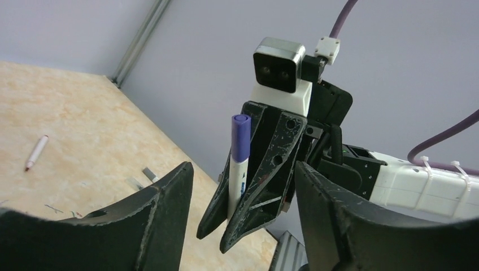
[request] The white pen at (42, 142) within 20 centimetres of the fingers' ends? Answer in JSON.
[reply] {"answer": false}
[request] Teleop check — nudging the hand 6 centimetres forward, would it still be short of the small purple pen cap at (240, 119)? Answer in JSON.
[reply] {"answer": false}
